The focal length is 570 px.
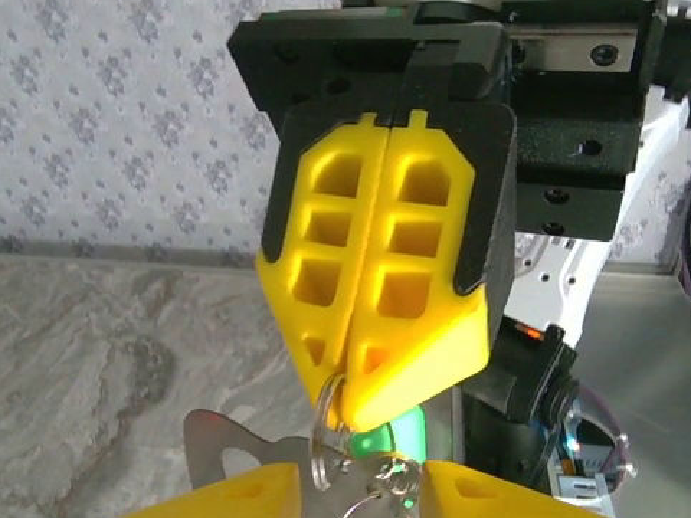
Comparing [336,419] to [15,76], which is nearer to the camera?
[336,419]

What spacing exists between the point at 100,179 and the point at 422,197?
29.74 inches

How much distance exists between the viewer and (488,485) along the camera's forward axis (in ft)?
0.258

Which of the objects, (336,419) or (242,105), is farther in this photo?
(242,105)

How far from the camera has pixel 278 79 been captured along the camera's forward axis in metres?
0.150

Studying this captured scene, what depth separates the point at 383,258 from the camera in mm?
116

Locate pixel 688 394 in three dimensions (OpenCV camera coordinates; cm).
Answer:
(33.9, 13.4, 54.4)

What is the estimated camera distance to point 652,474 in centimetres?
47.1

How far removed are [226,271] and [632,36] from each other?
656mm

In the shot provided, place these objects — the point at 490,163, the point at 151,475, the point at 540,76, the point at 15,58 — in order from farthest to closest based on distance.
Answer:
the point at 15,58 → the point at 151,475 → the point at 540,76 → the point at 490,163

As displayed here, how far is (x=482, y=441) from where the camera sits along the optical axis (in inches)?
18.10

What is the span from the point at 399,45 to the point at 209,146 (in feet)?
2.097

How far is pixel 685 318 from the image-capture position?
25.13 inches

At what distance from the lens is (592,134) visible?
0.138 metres

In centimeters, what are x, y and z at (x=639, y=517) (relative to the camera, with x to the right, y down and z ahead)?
(23.7, 20.7, 43.9)

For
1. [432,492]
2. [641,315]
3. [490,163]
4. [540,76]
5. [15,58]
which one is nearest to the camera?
[432,492]

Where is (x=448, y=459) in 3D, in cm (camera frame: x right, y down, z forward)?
(9.1, 17.8, 49.1)

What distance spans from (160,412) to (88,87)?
0.425m

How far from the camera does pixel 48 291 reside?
70.8 centimetres

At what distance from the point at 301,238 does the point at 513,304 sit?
318 millimetres

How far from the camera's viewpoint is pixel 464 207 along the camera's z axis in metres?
0.113

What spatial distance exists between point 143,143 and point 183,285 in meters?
0.196
